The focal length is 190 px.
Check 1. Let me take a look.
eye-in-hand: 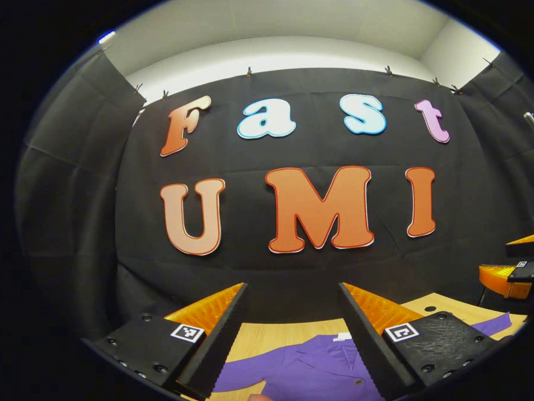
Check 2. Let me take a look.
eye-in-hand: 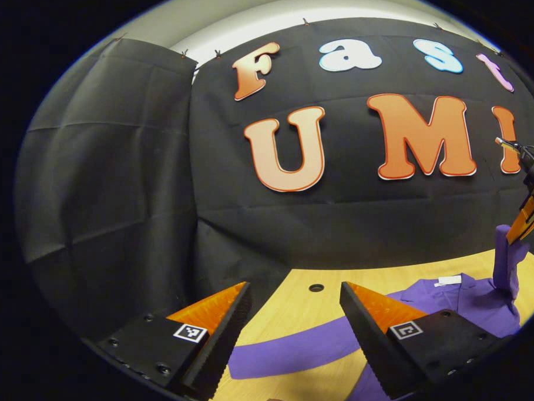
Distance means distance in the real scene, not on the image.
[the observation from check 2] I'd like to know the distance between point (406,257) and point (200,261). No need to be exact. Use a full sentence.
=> The distance separating point (406,257) and point (200,261) is roughly 37 inches.
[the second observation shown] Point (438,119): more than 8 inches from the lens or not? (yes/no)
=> Yes.
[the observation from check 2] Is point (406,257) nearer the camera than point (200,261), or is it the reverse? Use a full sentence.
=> Between point (406,257) and point (200,261), the one that comes first in depth is point (406,257).
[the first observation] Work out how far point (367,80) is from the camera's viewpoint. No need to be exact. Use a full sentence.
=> The camera is separated from point (367,80) by 26 inches.
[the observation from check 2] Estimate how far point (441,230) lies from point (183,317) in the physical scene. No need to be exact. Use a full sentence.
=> A straight line from point (183,317) to point (441,230) would be 32 inches long.
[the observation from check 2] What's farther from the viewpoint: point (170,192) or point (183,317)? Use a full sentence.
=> Of point (170,192) and point (183,317), the one with the larger depth is point (170,192).
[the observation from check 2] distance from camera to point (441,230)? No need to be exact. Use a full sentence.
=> Point (441,230) is at a depth of 18 inches.
